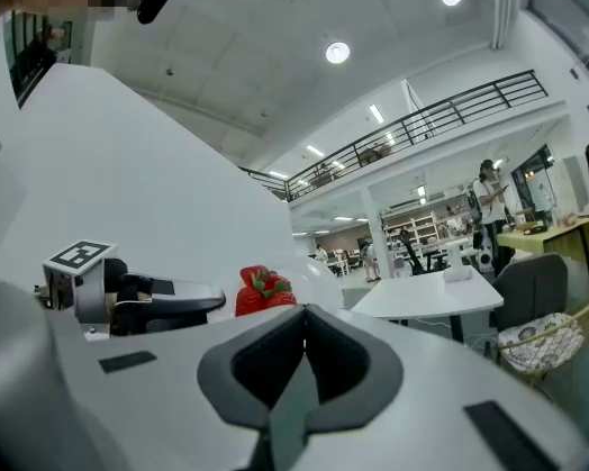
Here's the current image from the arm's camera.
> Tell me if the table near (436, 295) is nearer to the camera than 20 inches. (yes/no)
no
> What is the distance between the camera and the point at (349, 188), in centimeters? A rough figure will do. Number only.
423
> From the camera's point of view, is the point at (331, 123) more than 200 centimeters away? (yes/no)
yes
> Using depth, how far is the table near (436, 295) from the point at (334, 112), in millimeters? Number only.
5590
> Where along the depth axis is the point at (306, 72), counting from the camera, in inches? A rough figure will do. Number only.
154
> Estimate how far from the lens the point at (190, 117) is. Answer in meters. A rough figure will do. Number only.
4.87
